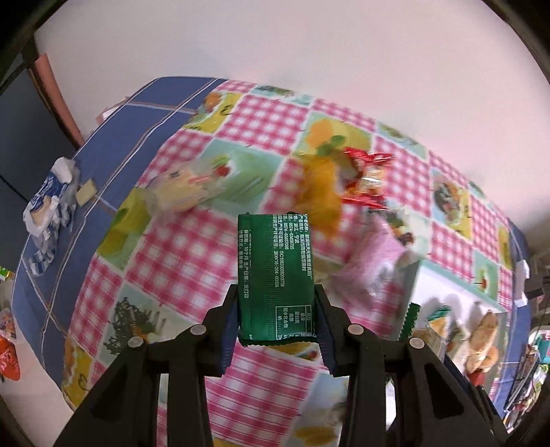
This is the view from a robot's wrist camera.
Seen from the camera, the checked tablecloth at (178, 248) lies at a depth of twenty-three centimetres.
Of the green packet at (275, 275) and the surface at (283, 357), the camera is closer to the green packet at (275, 275).
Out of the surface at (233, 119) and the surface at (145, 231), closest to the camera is the surface at (145, 231).
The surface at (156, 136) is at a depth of thirty centimetres.
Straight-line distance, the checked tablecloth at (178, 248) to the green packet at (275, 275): seventeen centimetres.
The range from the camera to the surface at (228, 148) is twenty-nine centimetres.
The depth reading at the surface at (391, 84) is twenty-six centimetres.
